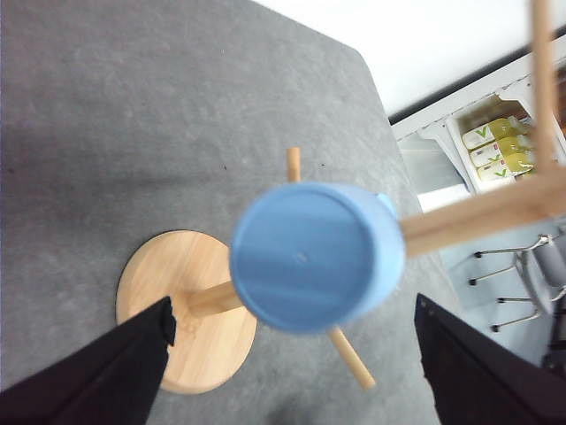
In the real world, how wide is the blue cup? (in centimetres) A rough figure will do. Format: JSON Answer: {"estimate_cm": 10}
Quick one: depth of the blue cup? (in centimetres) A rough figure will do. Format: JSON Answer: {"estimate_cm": 20}
